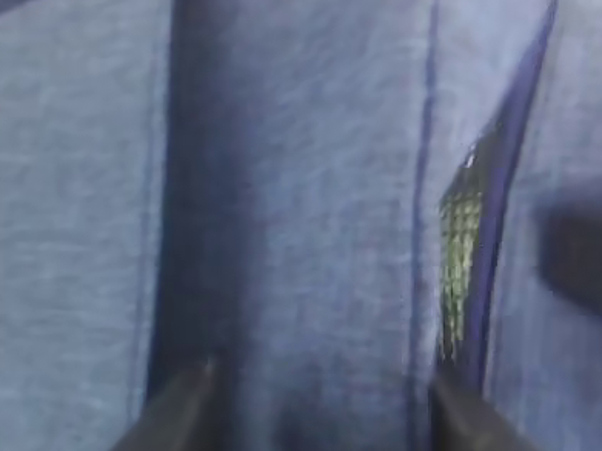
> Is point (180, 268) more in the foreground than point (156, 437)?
no
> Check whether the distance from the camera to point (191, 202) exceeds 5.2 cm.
yes
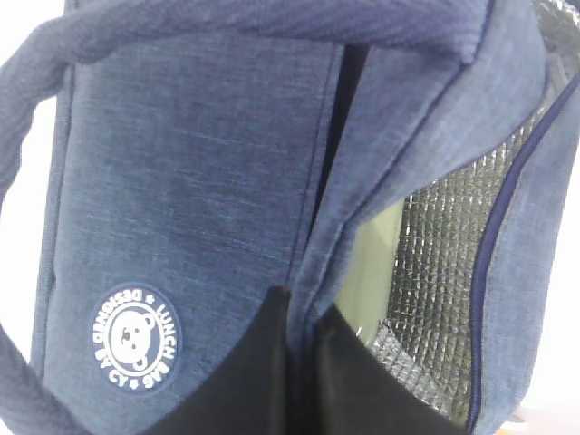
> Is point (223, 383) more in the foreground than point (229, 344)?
yes
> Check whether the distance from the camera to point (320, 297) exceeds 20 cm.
no
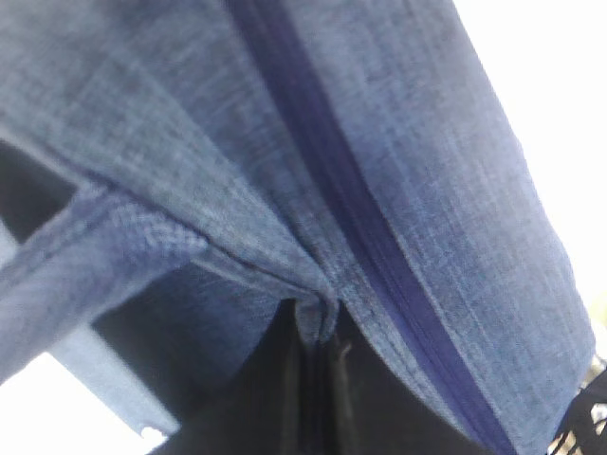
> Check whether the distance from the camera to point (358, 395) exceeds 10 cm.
no
